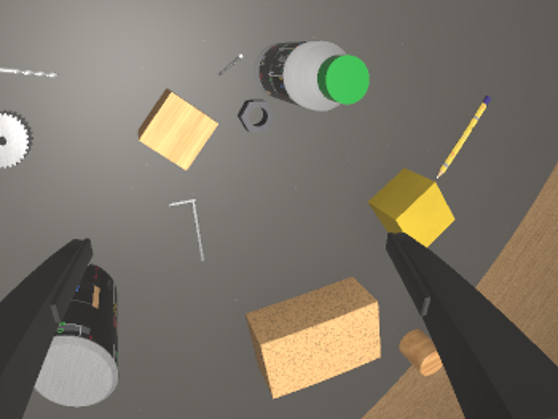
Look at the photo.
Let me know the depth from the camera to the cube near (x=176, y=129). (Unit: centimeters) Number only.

31.6

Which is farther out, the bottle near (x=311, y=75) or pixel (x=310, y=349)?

pixel (x=310, y=349)

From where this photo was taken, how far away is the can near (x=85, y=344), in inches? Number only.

10.4

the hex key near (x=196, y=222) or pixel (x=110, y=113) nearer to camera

pixel (x=110, y=113)

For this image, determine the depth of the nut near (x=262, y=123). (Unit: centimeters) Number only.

37.1

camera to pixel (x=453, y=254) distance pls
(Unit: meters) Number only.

0.510

